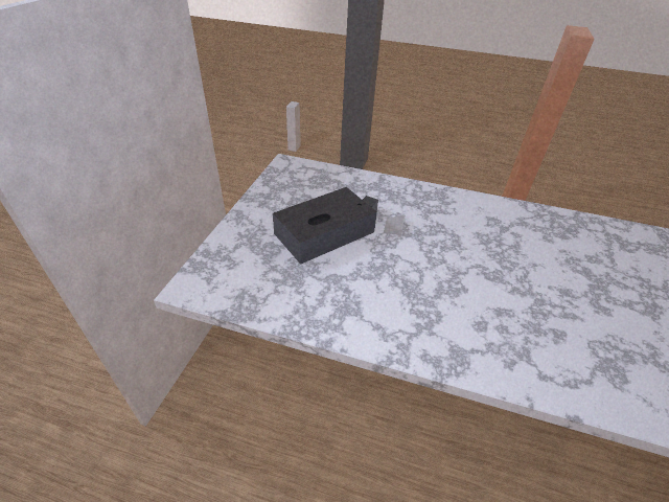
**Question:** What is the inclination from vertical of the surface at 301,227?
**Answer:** approximately 90°

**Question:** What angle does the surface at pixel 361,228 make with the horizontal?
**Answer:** approximately 90°

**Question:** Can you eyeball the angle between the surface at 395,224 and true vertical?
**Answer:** approximately 66°

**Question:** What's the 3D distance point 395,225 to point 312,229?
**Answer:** approximately 23.4 centimeters

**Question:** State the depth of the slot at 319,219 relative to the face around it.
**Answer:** approximately 1.2 centimeters

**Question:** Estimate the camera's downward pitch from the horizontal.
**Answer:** approximately 42°

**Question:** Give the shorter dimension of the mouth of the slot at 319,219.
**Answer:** approximately 2.9 centimeters

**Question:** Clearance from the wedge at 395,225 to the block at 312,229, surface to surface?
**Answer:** approximately 2.3 centimeters

